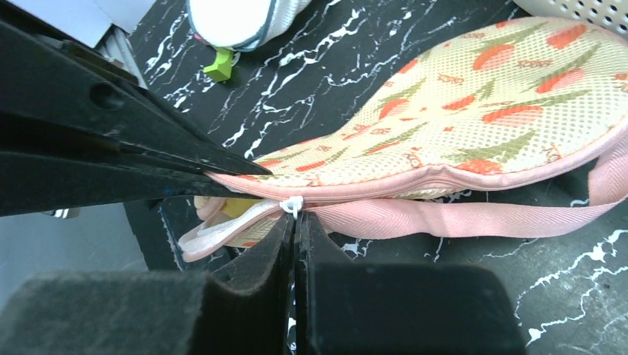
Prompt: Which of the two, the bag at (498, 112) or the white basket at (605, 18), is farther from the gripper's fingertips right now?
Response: white basket

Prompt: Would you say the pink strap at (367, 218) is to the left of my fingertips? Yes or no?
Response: No

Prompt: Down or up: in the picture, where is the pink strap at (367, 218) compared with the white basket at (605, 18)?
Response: down

